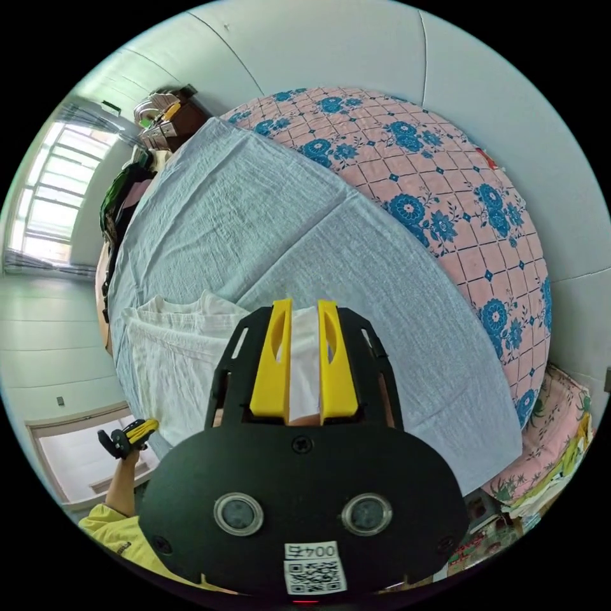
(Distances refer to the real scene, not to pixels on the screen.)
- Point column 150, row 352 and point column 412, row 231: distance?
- 0.641 metres
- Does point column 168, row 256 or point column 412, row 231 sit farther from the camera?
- point column 168, row 256
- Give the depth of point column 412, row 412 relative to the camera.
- 0.203 metres
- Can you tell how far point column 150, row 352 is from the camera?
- 0.367 metres
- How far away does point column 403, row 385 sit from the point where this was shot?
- 0.209 metres
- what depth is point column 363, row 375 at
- 0.071 metres
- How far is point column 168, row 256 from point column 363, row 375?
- 0.499 metres
